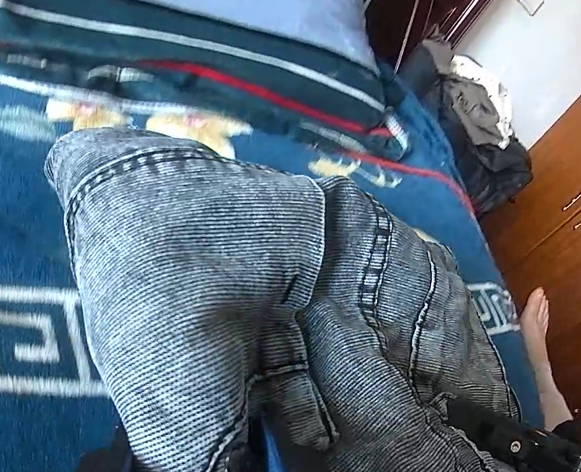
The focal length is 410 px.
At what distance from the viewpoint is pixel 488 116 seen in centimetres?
77.8

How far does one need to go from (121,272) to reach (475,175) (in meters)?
0.879

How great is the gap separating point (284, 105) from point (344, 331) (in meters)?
0.334

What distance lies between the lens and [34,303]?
18.4 centimetres

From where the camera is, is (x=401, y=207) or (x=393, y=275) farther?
(x=401, y=207)

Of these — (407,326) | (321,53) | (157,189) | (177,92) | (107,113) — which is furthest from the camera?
(321,53)

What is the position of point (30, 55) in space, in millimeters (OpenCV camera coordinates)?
(-217, -176, 285)

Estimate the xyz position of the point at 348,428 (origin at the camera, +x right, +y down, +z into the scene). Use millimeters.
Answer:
(21, 60, 120)

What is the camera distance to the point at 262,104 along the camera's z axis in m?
0.413

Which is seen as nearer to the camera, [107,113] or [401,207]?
[107,113]

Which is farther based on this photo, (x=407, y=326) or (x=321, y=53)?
(x=321, y=53)

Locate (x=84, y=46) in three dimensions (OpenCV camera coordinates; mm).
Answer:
(-178, -188, 318)

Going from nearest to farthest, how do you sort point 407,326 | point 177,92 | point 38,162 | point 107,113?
1. point 407,326
2. point 38,162
3. point 107,113
4. point 177,92

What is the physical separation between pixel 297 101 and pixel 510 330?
37.0 cm

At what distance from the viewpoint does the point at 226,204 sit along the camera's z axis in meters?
0.121

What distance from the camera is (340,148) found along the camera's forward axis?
462 mm

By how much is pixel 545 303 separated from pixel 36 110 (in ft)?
2.504

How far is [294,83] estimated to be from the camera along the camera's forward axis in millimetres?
425

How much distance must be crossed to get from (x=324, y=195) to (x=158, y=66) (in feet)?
0.980

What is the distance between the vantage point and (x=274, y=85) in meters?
0.418

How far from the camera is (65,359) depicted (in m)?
0.175

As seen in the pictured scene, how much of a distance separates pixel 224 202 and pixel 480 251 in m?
0.496

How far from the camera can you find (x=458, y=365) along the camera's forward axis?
0.567ft
